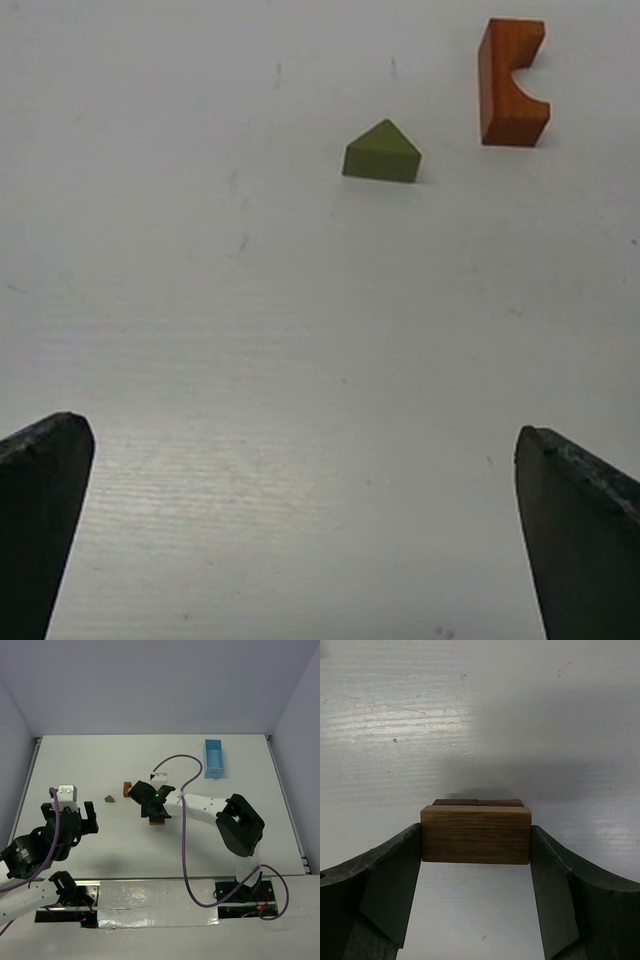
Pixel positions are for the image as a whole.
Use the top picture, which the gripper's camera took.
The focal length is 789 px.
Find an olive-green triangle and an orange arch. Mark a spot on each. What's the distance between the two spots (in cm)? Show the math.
Olive-green triangle: at (383, 155), depth ≈ 39.3 cm
Orange arch: at (513, 84), depth ≈ 40.3 cm
Difference in the image plane ≈ 7.8 cm
Depth difference = 40.3 - 39.3 = 1.0 cm
Distance = √(difference in the image plane² + depth difference²) = √(7.8² + 1.0²) = 7.9 cm
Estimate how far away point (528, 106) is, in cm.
40.0
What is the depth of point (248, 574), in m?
0.364
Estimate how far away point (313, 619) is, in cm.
36.0
